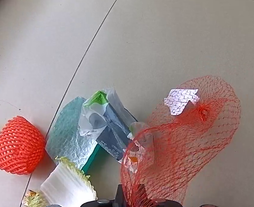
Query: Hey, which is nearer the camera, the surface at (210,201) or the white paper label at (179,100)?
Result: Looks like the surface at (210,201).
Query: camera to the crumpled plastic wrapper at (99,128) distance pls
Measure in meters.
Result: That's 0.303m.
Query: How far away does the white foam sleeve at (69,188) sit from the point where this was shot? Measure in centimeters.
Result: The depth is 30.8cm.
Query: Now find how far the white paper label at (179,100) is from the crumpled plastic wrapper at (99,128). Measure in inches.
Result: Around 5.2in, point to point.
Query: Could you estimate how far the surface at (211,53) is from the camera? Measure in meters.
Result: About 0.376m from the camera.
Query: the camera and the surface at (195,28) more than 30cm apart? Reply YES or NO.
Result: YES.
